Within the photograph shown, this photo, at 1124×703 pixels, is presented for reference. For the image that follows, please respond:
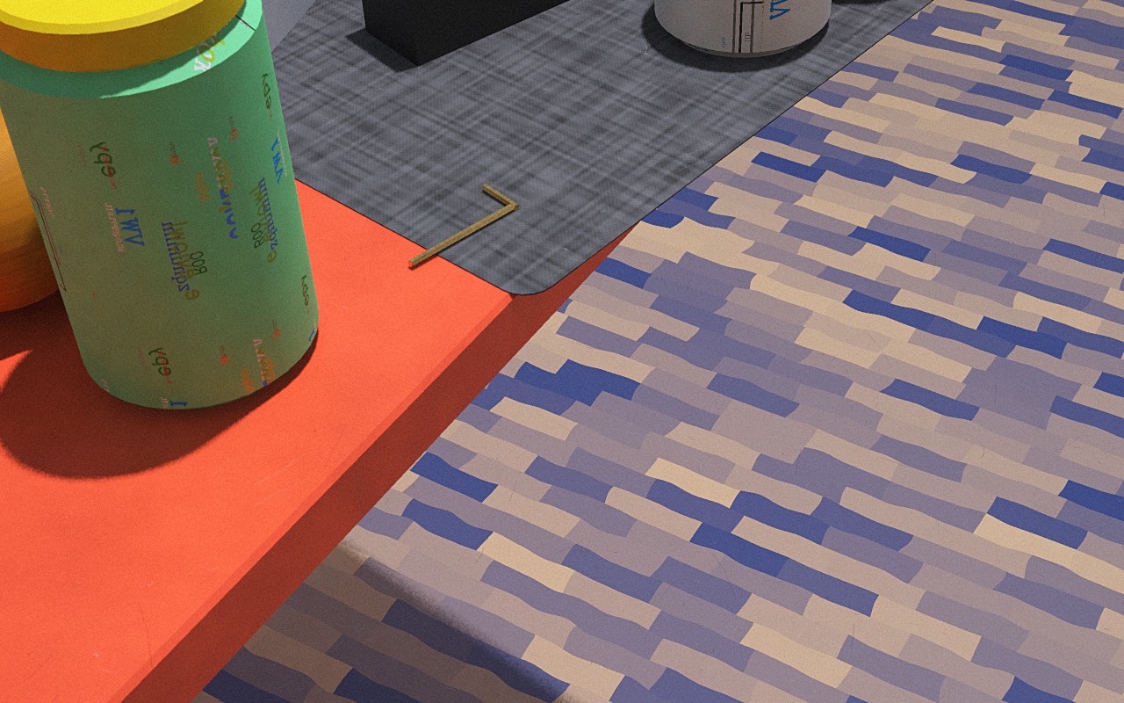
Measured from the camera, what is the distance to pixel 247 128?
0.46 meters

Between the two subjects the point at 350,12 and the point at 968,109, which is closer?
the point at 350,12

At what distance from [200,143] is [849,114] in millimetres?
1664

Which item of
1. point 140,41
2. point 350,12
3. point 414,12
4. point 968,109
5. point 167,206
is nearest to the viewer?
point 140,41

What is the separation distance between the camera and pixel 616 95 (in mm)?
647

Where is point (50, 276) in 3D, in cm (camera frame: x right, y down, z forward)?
(-17.5, -2.6, 53.5)

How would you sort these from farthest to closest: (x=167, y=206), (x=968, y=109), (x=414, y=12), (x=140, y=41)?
1. (x=968, y=109)
2. (x=414, y=12)
3. (x=167, y=206)
4. (x=140, y=41)

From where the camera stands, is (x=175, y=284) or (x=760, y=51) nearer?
(x=175, y=284)

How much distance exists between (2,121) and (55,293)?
0.07 meters

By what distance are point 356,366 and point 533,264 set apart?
79 millimetres

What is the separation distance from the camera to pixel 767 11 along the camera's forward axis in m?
0.64

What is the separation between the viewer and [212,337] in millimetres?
491

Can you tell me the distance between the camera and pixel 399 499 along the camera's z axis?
1.55m

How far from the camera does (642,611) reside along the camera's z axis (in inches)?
56.26

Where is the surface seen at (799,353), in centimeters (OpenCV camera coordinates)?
(25.5, 0.2, 168.3)

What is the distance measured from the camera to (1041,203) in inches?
73.43

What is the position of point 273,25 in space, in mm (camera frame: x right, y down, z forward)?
(-126, -142, 682)

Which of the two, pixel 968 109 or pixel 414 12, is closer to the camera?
pixel 414 12

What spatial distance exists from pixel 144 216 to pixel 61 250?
37 mm

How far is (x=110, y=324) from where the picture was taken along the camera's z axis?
48.7 centimetres

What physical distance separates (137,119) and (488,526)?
1105mm

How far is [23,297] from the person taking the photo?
0.54 metres

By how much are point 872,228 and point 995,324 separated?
0.21 metres
